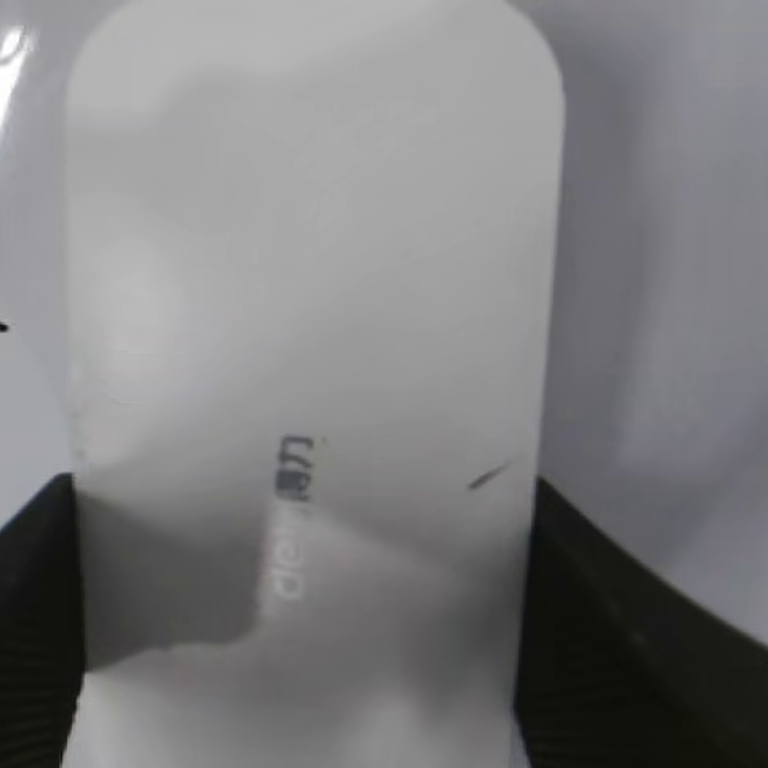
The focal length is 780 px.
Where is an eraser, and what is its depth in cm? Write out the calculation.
Pixel: (314, 320)
Opposite edges: (72, 383), (542, 384)
Size in the image = √((542 - 72)² + (384 - 383)²) = 470 px
Physical size ≈ 5.8 cm
Distance from the camera = focal length × physical size / size in the image = 780 × 5.8 / 470 = 9.6 cm
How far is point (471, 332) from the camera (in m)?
0.09
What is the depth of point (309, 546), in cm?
9.8
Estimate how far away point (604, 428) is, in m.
0.13
